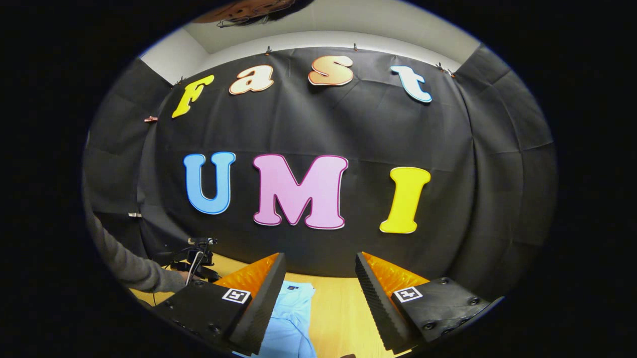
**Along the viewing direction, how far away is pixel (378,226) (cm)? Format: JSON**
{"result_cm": 56.1}

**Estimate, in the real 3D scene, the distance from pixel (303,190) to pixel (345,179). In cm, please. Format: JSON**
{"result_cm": 15.7}

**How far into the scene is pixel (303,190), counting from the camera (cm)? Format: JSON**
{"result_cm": 56.6}

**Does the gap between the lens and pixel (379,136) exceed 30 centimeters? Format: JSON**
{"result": true}

